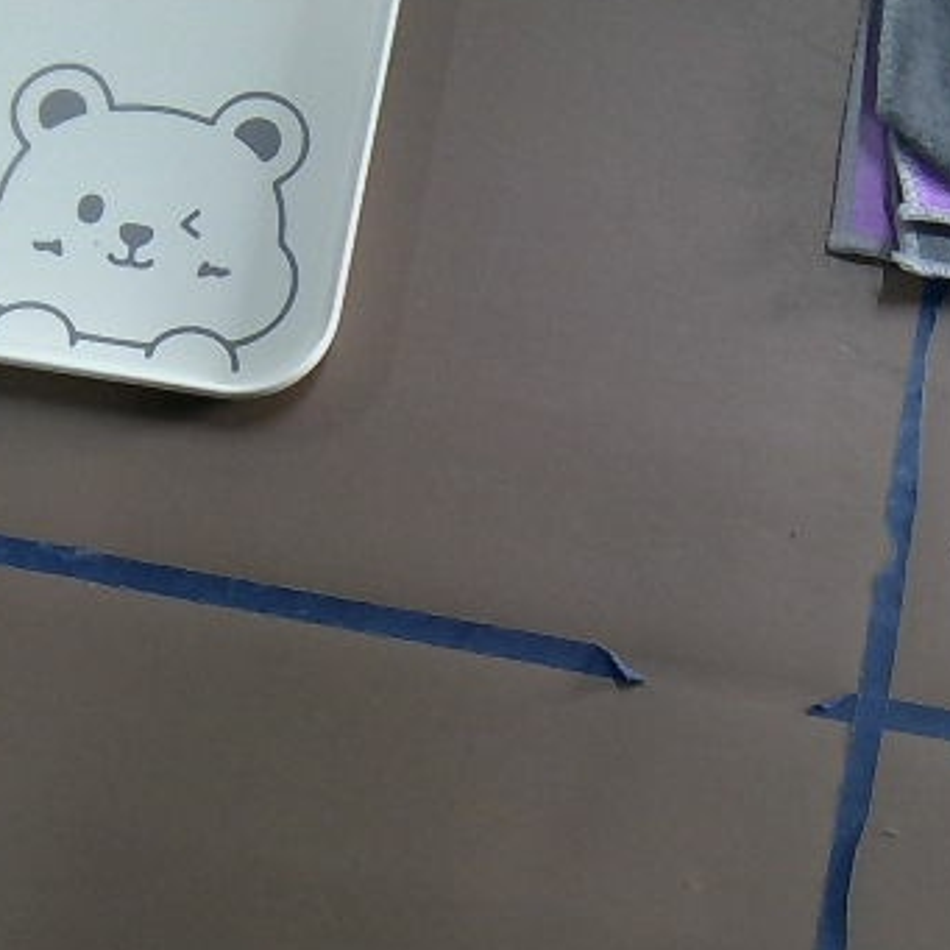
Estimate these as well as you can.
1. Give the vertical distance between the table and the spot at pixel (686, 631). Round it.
0 cm
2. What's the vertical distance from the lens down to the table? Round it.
41 cm
